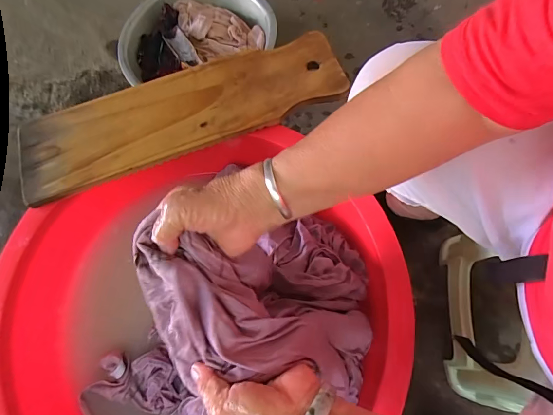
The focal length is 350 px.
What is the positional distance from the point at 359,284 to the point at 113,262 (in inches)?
20.02

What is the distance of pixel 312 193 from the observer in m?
0.297

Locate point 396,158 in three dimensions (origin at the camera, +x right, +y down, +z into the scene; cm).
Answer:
(9.5, -3.9, 28.0)

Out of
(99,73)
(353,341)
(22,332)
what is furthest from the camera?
(99,73)

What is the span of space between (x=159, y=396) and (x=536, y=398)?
0.549 metres

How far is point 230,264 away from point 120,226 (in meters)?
0.502

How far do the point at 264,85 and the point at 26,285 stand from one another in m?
0.558

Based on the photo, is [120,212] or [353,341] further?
[120,212]

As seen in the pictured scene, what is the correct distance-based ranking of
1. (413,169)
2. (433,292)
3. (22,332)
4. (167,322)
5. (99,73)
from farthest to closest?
(99,73) → (433,292) → (22,332) → (167,322) → (413,169)

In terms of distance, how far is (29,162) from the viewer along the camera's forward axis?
612mm

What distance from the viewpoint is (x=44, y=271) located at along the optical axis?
0.655 metres

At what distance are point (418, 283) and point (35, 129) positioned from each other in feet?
2.618

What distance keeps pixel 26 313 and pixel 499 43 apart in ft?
2.470

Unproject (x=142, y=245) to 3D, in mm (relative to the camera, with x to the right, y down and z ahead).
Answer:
(-117, 33, 307)

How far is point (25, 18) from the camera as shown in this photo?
0.937 m

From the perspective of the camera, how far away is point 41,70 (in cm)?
89.2

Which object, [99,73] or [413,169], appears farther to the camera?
[99,73]

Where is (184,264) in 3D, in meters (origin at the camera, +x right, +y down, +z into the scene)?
(-0.080, 0.049, 0.307)

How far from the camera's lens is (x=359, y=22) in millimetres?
956

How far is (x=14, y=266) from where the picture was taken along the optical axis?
1.930 feet

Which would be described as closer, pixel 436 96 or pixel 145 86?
pixel 436 96

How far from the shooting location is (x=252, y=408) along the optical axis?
0.861 ft

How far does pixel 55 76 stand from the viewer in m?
0.890
